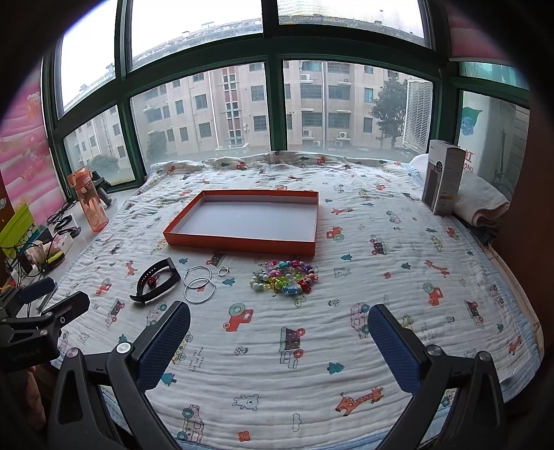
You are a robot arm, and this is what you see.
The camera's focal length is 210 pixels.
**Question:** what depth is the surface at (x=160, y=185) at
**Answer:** approx. 26 inches

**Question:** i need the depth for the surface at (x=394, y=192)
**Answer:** approx. 21 inches

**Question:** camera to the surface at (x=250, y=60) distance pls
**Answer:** approx. 20 inches

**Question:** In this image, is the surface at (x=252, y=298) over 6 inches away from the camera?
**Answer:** yes

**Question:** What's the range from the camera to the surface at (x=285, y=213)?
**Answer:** approx. 18 inches

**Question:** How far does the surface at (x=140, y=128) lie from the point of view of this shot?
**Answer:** approx. 26 inches

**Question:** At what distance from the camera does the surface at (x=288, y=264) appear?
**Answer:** approx. 13 inches

